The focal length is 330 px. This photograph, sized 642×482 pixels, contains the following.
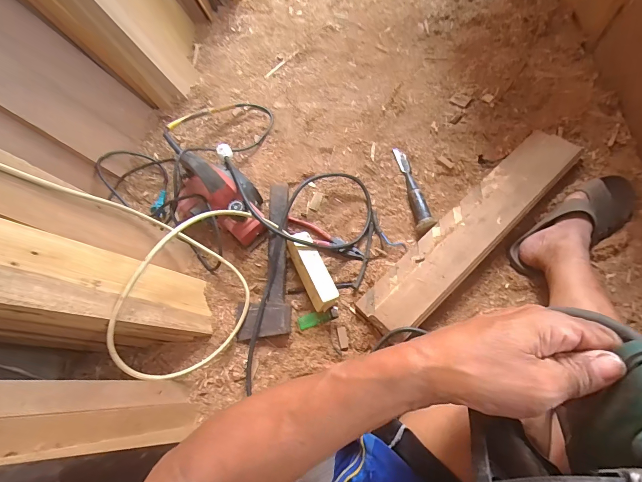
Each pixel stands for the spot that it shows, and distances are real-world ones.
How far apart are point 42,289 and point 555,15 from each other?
137.2cm

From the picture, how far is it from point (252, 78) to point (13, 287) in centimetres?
81.4

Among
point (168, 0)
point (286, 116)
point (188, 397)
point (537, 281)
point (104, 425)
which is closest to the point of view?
point (104, 425)

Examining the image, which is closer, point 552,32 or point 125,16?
point 125,16

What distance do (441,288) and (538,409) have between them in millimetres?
456

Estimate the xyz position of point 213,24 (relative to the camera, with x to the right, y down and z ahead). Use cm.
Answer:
(-37.3, -74.9, 114.2)

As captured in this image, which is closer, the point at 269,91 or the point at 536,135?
the point at 536,135

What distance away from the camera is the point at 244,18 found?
1135mm

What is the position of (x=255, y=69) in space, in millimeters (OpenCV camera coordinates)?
(-202, -531, 1020)

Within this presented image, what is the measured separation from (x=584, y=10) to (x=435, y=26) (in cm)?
39.8

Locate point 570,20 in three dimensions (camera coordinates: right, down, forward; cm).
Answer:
(70.2, -61.8, 92.7)

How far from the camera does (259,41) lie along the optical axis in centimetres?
107.3

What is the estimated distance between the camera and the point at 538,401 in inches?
7.66

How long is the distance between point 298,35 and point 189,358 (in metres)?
1.013

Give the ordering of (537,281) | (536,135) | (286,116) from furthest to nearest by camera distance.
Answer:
(286,116) > (536,135) > (537,281)

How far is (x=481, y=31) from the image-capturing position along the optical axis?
104.1 centimetres

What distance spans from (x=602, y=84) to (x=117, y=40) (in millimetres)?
1195

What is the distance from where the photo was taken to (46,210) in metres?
0.542

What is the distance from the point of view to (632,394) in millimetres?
196

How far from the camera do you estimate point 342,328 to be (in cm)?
65.6

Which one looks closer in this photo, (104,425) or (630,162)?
(104,425)

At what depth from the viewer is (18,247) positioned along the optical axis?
0.442 metres

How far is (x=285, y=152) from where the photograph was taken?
86.9 centimetres
